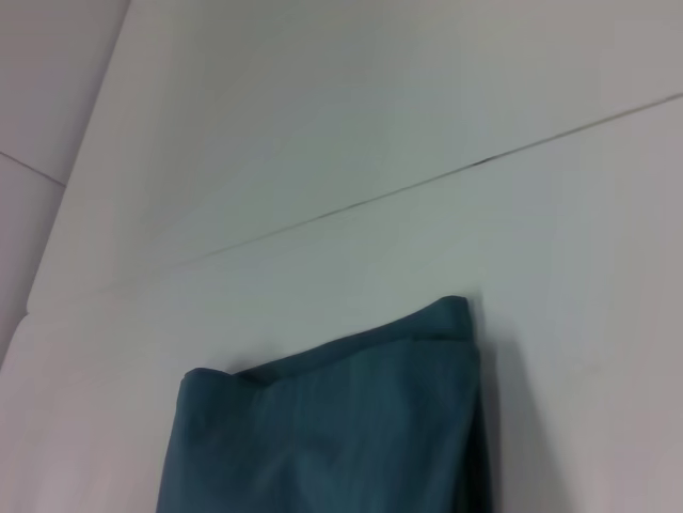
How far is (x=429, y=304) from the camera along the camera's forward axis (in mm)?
396

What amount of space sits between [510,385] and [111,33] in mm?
967

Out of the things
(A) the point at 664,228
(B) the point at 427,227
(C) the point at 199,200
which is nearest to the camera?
(A) the point at 664,228

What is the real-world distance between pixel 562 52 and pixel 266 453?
31.5cm

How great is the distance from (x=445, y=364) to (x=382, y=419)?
0.05 m

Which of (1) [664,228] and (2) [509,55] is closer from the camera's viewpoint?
(1) [664,228]

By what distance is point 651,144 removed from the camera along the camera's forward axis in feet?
1.12

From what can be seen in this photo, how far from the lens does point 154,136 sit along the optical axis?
803mm

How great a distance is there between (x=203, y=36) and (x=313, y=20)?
0.777ft

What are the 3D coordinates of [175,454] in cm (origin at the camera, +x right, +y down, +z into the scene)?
(-11.6, 13.3, 44.0)

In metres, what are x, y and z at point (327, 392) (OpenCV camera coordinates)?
(-0.013, 0.084, 0.404)

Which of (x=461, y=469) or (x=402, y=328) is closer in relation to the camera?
(x=461, y=469)

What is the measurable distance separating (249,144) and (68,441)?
33.6 centimetres

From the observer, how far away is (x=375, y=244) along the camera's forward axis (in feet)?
1.48

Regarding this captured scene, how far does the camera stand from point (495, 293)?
0.37 meters

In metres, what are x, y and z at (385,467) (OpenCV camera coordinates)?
(0.020, 0.110, 0.341)

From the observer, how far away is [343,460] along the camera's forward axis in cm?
36.9

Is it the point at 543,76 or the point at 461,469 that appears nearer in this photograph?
the point at 461,469

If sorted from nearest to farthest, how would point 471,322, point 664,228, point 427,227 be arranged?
point 664,228
point 471,322
point 427,227

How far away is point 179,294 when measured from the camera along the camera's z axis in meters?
0.60

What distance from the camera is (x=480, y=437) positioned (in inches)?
13.22

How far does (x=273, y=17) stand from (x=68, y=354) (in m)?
0.43

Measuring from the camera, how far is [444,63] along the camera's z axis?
0.48 meters
